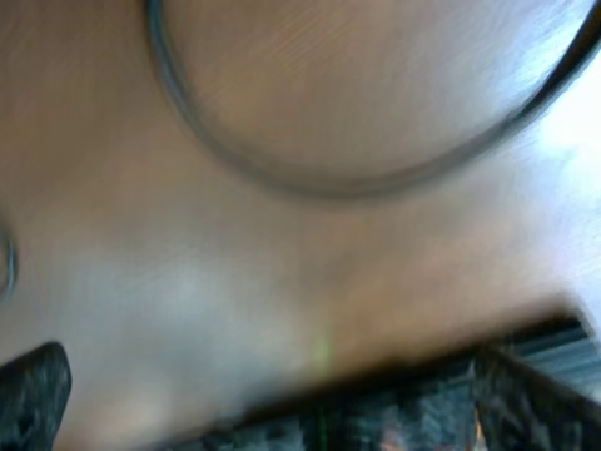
What's the range from the camera to pixel 21,256?
[1] 26.0 cm
[2] 50.6 cm
Answer:
1
Please report the distance between the lens and pixel 328,63.
[1] 17.9 cm
[2] 5.8 cm
[3] 3.3 cm
[4] 10.2 cm
Answer:
1
Which is at less depth: pixel 526,117 or pixel 112,282?
[1] pixel 526,117
[2] pixel 112,282
Answer:
1
What's the distance from my viewpoint to pixel 455,290?
[1] 50.5 cm
[2] 26.4 cm
Answer:
2
